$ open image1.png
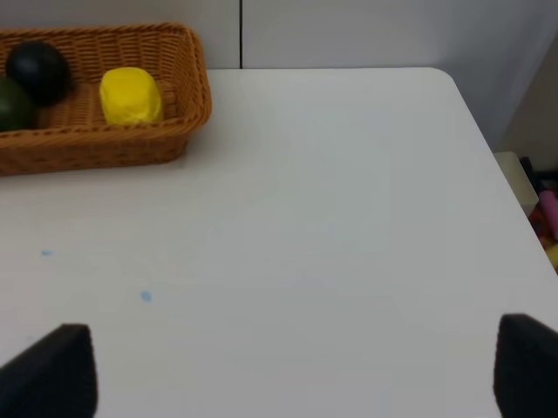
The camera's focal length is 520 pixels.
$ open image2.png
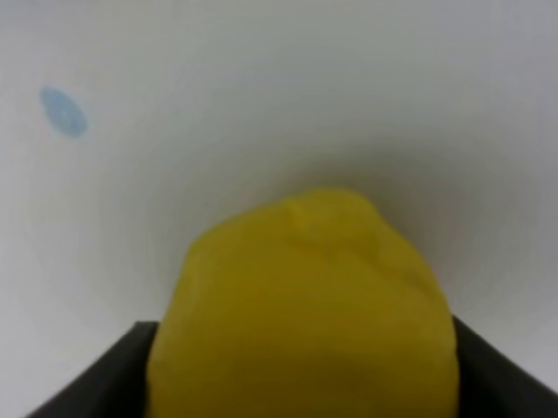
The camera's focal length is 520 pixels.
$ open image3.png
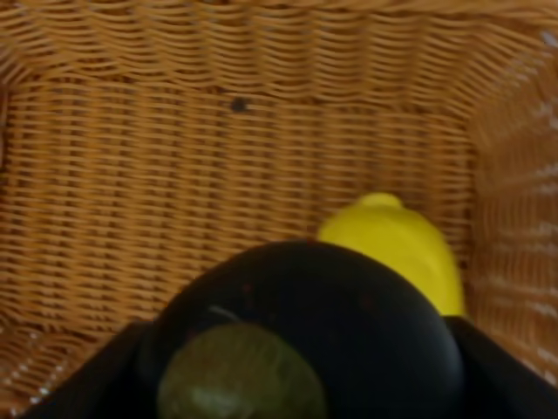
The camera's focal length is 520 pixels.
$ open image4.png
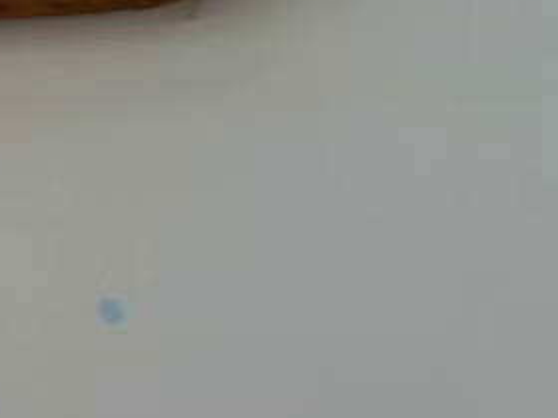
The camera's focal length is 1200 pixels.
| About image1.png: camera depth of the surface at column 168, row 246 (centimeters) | 47.7 |
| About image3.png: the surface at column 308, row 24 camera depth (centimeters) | 22.1 |
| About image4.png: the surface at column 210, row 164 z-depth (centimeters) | 49.6 |
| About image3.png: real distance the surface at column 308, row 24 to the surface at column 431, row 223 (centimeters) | 11.1 |
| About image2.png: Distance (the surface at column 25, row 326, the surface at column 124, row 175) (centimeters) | 5.4 |
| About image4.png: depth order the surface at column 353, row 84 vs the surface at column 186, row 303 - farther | surface at column 353, row 84 |
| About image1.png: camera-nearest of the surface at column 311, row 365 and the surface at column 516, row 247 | surface at column 311, row 365 |
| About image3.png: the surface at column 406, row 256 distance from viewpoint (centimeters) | 20.7 |
